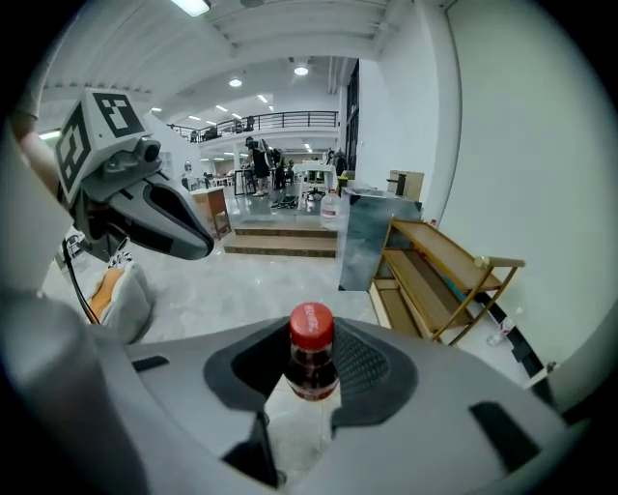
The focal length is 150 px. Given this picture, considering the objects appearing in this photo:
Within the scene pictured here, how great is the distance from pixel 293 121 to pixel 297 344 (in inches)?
333.10

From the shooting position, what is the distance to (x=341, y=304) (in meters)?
1.168

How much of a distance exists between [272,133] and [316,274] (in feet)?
25.142

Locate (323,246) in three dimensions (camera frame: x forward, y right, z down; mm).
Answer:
(1836, 143, -23)

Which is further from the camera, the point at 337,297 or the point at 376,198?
the point at 337,297

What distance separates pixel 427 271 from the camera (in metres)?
0.814

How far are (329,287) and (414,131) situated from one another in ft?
5.190

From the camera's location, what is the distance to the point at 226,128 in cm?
587.9

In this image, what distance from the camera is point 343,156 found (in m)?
5.264

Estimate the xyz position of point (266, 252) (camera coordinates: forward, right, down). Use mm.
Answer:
(1799, -575, 62)

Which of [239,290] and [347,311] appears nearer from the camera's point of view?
[347,311]

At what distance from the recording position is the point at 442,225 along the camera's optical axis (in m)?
0.878

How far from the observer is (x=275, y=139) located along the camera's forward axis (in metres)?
6.187

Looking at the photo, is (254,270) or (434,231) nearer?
(434,231)

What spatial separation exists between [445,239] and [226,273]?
191.9 cm

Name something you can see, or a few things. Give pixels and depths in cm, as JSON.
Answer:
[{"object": "soda bottle", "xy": [312, 363], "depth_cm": 9.6}]

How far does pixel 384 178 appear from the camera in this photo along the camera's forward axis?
157.1 cm

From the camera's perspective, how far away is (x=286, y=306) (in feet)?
3.709
